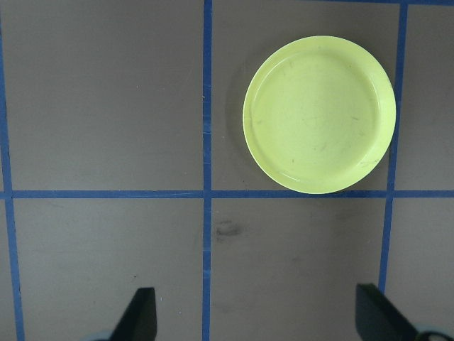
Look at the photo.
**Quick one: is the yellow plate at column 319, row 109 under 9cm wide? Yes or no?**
no

